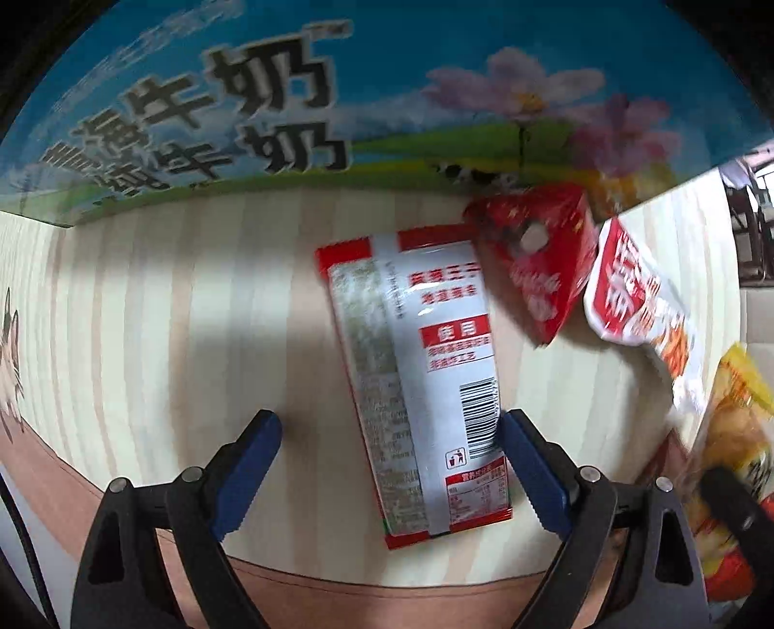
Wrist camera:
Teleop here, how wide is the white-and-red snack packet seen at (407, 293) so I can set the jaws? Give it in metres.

~0.054 m

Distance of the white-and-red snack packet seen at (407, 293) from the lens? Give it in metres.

~0.106 m

